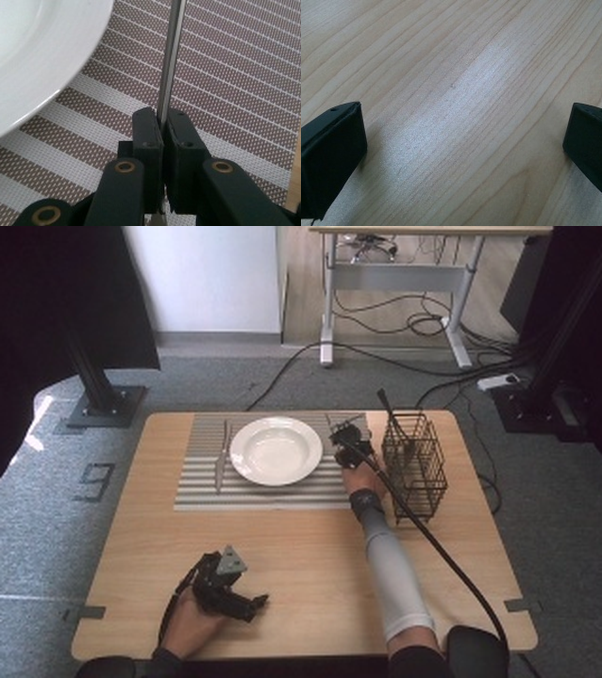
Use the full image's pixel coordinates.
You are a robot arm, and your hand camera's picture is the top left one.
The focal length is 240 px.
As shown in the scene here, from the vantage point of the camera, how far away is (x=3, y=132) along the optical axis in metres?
0.087

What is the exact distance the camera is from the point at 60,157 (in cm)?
12.2

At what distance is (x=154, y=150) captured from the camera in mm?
76

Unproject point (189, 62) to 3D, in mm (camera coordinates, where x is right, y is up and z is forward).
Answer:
(25, 33, 158)

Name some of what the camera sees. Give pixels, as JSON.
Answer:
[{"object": "thin metal utensil handle", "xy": [172, 47]}]

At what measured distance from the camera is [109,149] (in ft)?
0.422

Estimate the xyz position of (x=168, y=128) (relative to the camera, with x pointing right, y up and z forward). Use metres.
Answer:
(0.006, -0.006, 0.089)

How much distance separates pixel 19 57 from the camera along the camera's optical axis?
0.115 m

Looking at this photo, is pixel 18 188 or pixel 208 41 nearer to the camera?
pixel 18 188

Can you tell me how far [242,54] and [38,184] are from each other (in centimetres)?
14.8

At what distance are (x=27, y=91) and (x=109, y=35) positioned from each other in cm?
7.4

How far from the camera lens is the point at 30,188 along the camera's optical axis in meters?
0.114

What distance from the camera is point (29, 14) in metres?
0.137

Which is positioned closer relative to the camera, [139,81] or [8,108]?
[8,108]

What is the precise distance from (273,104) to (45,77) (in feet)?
0.441

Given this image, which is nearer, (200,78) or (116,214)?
(116,214)

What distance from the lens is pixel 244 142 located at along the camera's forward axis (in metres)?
0.144

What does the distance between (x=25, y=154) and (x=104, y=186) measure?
0.078 metres
